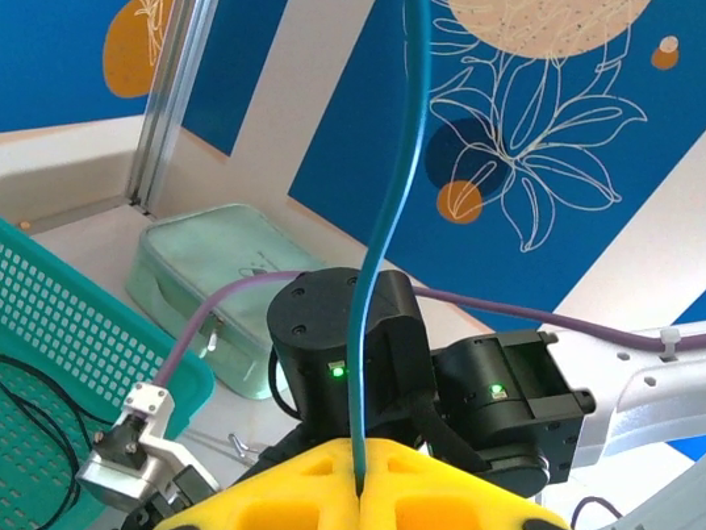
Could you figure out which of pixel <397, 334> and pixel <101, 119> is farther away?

Pixel <101, 119>

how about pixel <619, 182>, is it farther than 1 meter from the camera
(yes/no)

No

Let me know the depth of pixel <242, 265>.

0.665 meters

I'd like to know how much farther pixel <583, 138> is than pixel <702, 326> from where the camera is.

0.337 meters

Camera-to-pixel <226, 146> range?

0.806 meters

